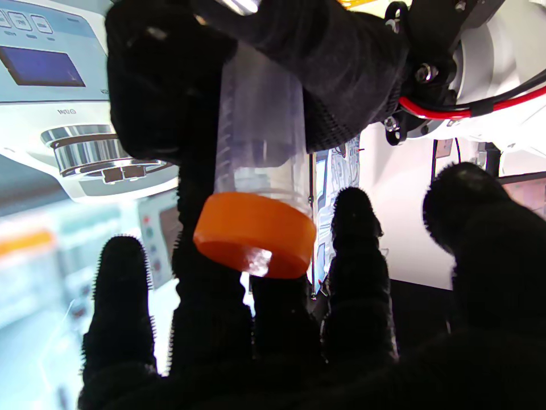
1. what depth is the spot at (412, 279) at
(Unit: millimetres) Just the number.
3853
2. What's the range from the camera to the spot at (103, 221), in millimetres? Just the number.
665
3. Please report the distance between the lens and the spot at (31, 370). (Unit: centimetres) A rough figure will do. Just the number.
53
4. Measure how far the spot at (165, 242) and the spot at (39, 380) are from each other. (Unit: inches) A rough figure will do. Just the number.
15
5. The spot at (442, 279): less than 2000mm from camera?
No.
